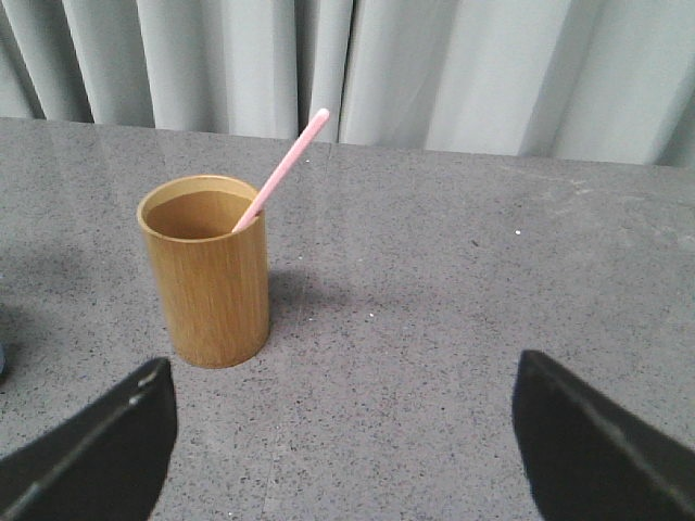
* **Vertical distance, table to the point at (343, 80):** 8.0 cm
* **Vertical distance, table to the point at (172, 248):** 12.4 cm
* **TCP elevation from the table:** 24.6 cm
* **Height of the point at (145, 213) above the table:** 12.6 cm
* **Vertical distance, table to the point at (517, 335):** 0.0 cm
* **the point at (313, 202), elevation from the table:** 0.0 cm
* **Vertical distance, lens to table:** 34.4 cm
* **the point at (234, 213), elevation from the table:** 10.5 cm
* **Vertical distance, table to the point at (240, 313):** 5.8 cm
